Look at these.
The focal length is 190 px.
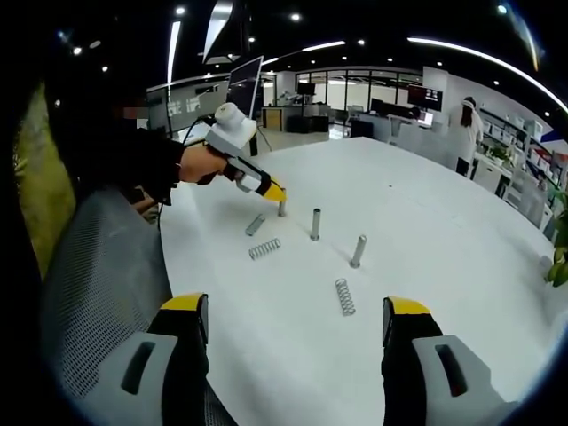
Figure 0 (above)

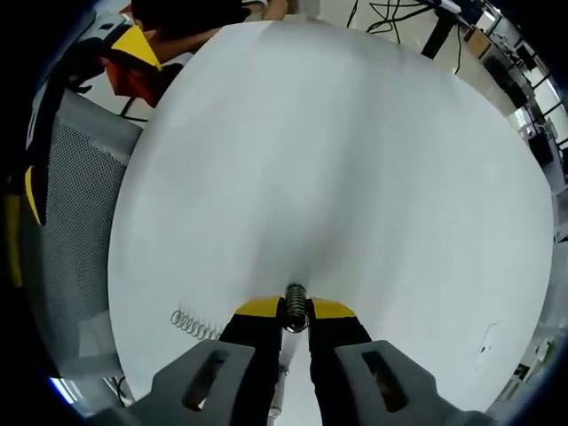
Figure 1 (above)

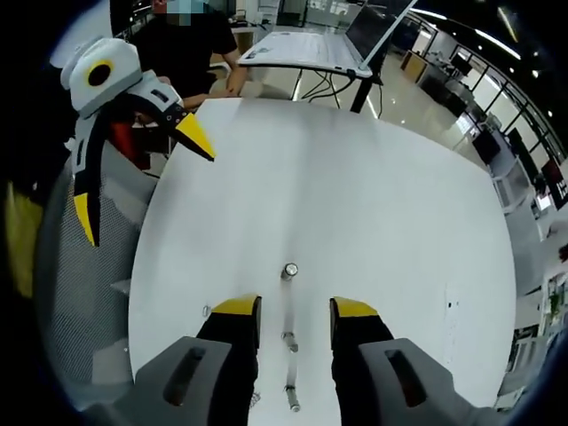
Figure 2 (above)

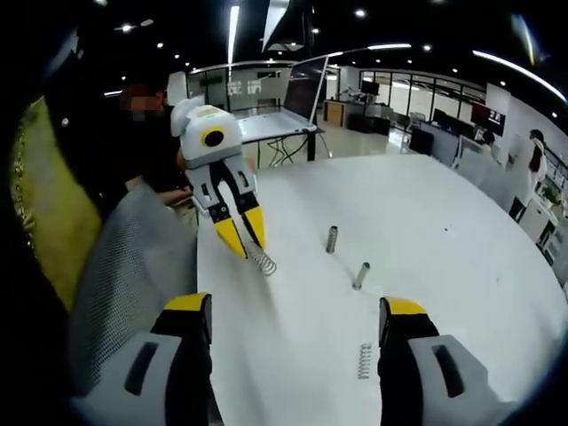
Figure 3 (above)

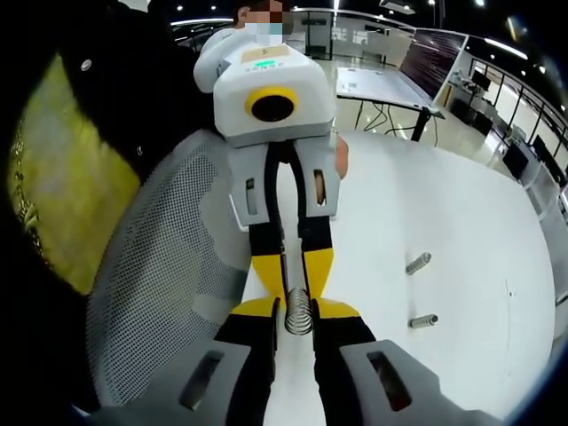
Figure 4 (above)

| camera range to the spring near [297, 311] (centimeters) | 10.9 |
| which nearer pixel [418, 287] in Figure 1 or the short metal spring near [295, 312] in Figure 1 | short metal spring near [295, 312] in Figure 1 |
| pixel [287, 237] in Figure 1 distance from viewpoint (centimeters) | 15.1 |
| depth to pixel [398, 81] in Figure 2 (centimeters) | 270.2 |
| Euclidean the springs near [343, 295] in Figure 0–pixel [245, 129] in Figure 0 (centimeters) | 28.4 |
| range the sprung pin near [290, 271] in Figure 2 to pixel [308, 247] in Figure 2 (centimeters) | 7.6 |
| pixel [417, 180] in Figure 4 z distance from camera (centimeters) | 36.6 |
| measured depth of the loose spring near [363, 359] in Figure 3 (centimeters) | 18.6 |
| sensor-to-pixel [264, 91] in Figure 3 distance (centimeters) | 501.0 |
